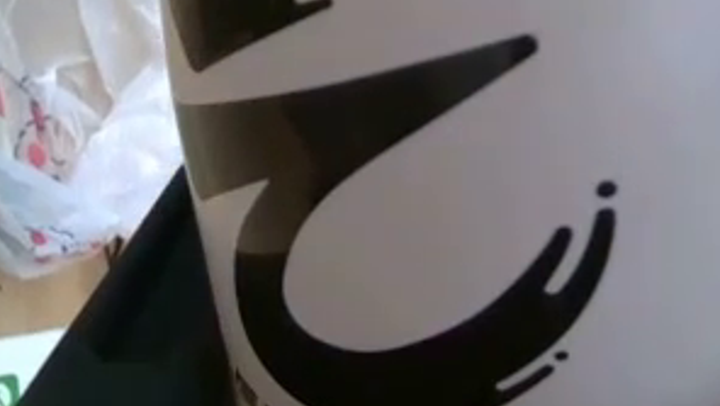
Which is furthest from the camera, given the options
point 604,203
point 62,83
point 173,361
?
point 62,83

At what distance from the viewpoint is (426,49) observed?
6.0 cm

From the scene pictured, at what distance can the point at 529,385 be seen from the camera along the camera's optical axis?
7.0 cm

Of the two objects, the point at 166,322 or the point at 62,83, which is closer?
the point at 166,322

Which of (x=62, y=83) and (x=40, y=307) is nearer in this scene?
(x=40, y=307)

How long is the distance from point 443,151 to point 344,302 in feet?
0.056

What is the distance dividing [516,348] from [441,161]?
0.71 inches

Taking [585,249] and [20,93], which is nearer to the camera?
[585,249]

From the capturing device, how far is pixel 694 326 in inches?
2.66

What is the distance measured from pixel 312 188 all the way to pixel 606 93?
2.5 centimetres

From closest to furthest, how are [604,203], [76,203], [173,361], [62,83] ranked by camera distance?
1. [604,203]
2. [173,361]
3. [76,203]
4. [62,83]

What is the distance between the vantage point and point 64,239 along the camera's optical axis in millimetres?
478

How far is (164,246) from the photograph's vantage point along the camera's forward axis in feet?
0.326

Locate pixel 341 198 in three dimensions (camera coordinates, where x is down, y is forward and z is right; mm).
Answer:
(0, 67, -1)

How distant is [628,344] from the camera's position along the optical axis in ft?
0.222

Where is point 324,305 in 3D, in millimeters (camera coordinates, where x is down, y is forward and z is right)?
(9, 72, -3)

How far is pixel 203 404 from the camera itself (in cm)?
8.3

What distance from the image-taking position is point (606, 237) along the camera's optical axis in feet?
0.208

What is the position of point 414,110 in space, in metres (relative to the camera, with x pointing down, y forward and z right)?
(-0.007, 0.062, 0.004)

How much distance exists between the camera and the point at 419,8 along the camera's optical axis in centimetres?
5.9

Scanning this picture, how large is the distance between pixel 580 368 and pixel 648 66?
0.088ft
